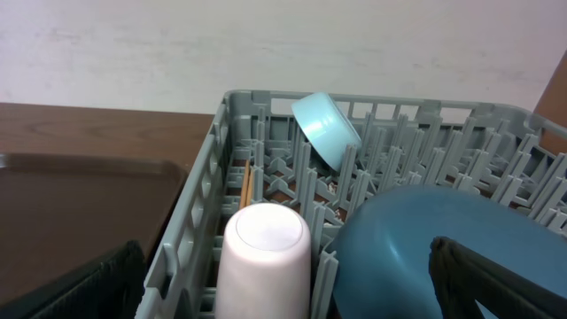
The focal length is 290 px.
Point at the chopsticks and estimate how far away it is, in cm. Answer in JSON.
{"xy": [246, 185], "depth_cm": 37.1}
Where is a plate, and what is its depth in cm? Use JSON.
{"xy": [400, 235], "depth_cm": 20.1}
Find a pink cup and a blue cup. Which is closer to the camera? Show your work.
Pink cup: pixel (264, 257), depth ≈ 17.0 cm
Blue cup: pixel (327, 128), depth ≈ 35.6 cm
Compare the depths: 17.0 < 35.6
Closer: pink cup
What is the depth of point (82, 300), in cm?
6.7
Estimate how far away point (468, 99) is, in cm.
60.1
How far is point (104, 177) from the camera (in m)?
0.399
